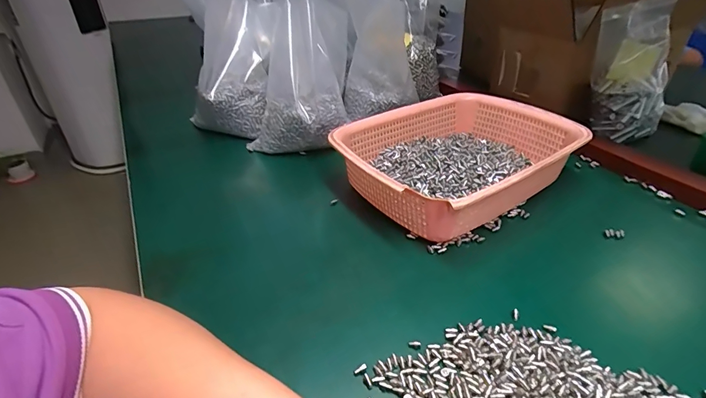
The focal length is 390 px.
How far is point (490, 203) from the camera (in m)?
0.466
